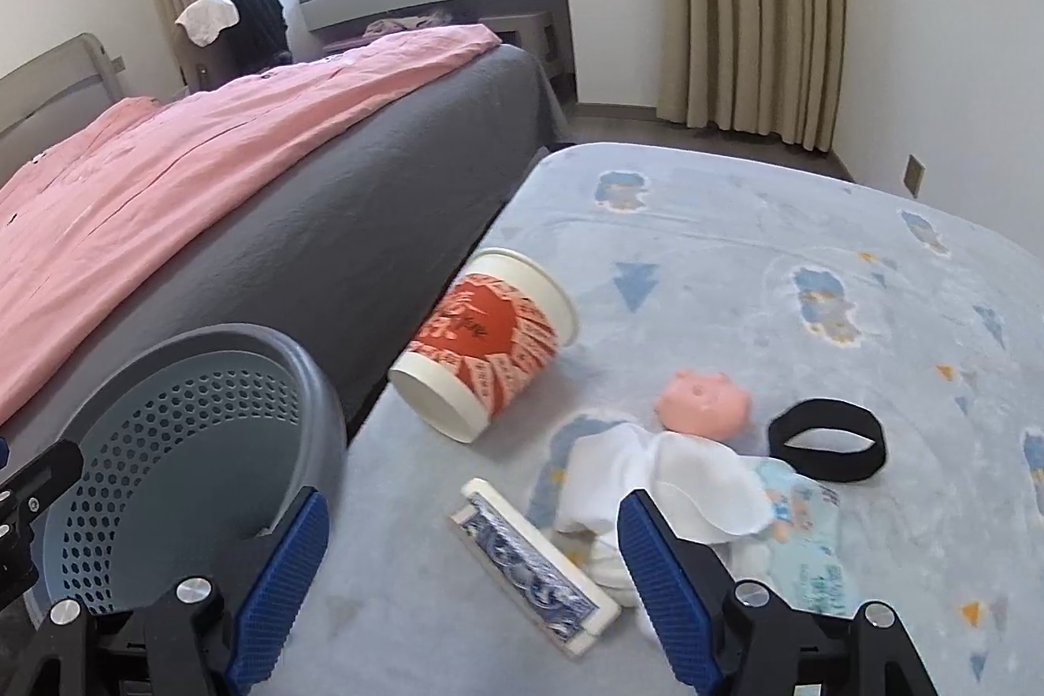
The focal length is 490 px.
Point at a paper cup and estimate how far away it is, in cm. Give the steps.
Position in the image: (506, 317)
Endpoints: (441, 301), (525, 386)
Size in pixels = √((525 - 441)² + (386 - 301)²) = 120 px
Actual size ≈ 5.8 cm
Distance = focal length · actual size / size in pixels = 490 · 5.8 / 120 = 23.7 cm
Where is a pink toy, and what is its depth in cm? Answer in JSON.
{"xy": [699, 406], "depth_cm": 21.1}
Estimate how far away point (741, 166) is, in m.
0.433
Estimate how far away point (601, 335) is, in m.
0.289
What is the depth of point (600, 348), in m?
0.281
